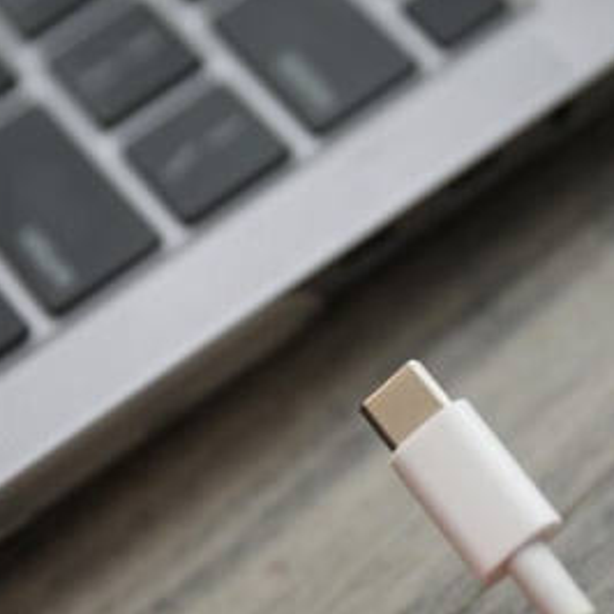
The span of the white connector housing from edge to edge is 1.0cm.
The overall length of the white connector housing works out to 1.5cm.
